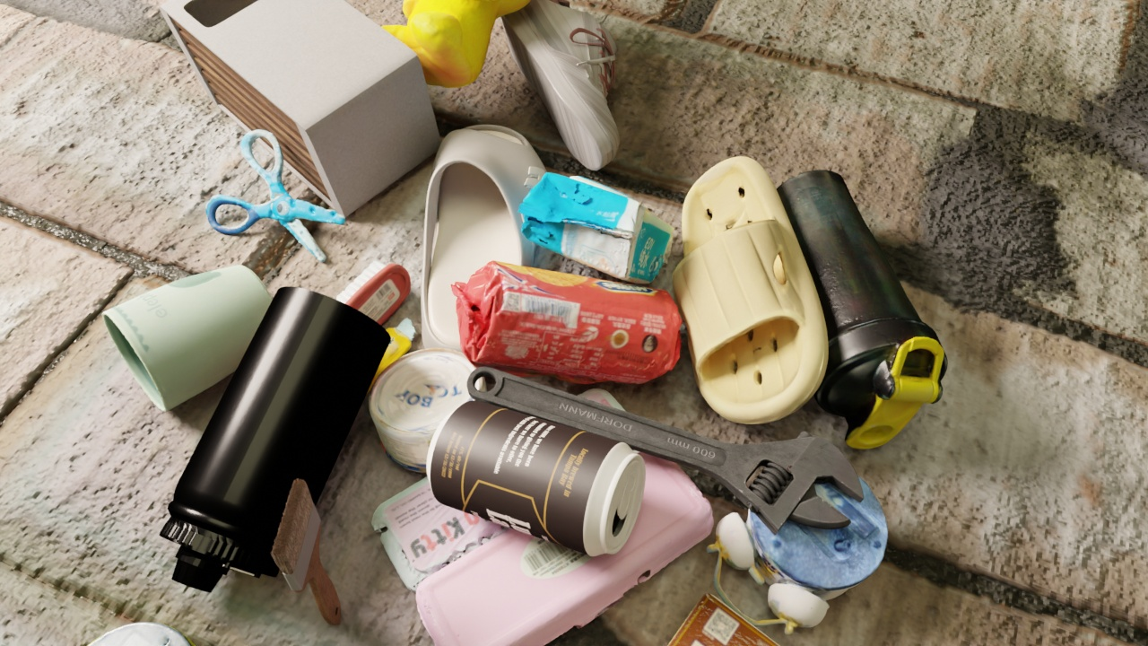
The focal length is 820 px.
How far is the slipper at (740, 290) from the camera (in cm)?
63.7
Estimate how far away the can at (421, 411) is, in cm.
60.1
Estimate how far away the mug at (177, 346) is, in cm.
63.4
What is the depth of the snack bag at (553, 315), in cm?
61.1
